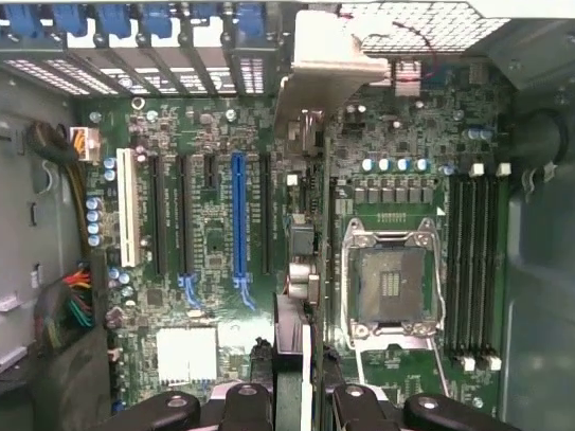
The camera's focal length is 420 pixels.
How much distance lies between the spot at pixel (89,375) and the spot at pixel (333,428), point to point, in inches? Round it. Somewhere around 9 inches.
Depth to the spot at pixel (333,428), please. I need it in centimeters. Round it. The camera is 10 centimeters from the spot at pixel (333,428).
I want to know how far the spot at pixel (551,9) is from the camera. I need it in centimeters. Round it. That's 18 centimeters.
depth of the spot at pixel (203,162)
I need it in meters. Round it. I'd say 0.31 meters.
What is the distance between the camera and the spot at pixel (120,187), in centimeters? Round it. Somewhere near 30 centimeters.
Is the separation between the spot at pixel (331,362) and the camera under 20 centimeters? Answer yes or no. yes
